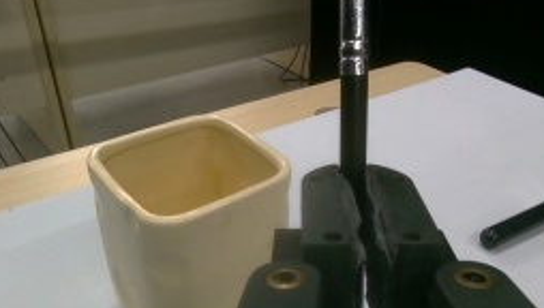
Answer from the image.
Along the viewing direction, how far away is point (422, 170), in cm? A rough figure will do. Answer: around 43 centimeters
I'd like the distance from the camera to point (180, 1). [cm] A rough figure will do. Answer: around 157 centimeters
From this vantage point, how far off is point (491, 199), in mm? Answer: around 393 millimeters
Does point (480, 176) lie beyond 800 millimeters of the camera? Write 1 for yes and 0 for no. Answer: 0
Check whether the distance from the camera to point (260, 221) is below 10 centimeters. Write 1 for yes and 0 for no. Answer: 0
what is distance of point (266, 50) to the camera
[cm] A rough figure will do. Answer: around 189 centimeters
